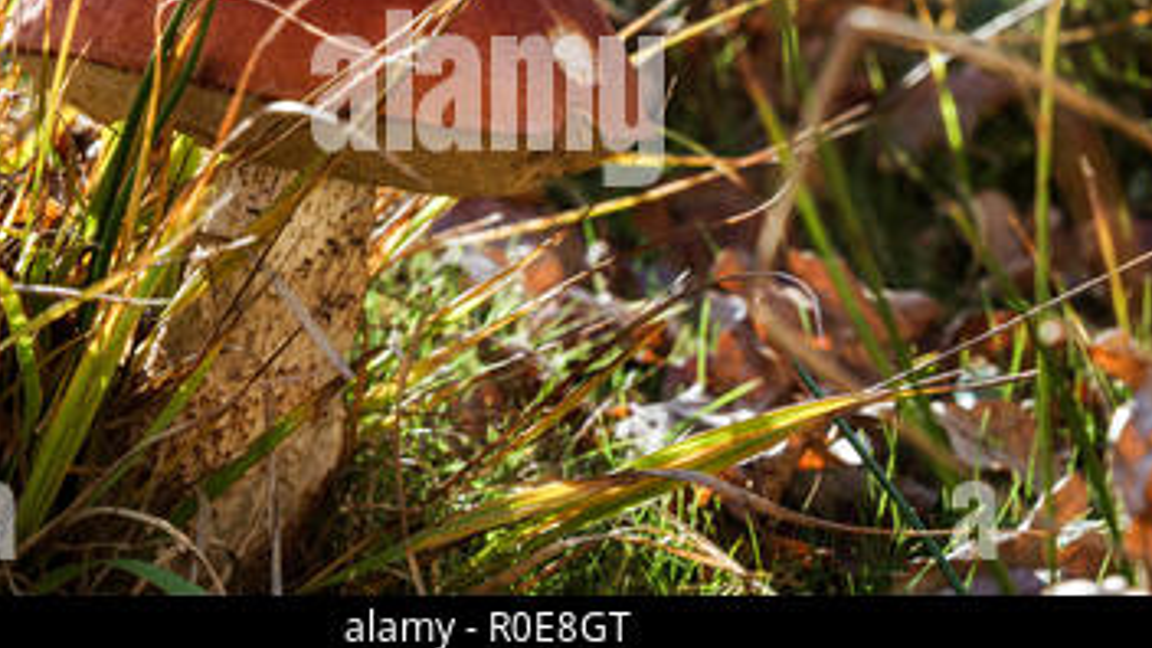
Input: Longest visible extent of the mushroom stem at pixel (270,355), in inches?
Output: around 3.5 inches
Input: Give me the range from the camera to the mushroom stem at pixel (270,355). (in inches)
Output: 19.1 inches or so.
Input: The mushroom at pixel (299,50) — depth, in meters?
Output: The mushroom at pixel (299,50) sits about 0.434 meters away.
